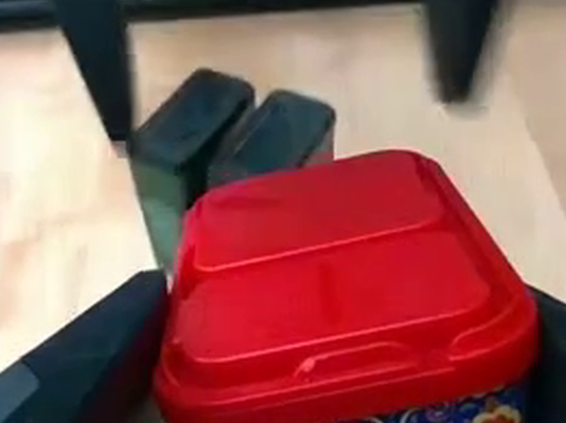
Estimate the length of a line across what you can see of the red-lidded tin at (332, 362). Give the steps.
Actual size ≈ 4.4 cm
Edges: (157, 362), (534, 362)
Size in the image = 534 − 157 = 377 px
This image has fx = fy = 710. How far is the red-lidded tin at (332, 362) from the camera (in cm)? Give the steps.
Distance = focal length × actual size / size in the image = 710 × 4.4 / 377 = 8.3 cm
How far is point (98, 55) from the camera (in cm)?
11.3
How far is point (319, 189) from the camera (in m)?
0.113
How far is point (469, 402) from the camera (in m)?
0.078
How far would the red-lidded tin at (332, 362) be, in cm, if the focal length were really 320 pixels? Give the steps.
Distance = focal length × actual size / size in the image = 320 × 4.4 / 377 = 3.7 cm
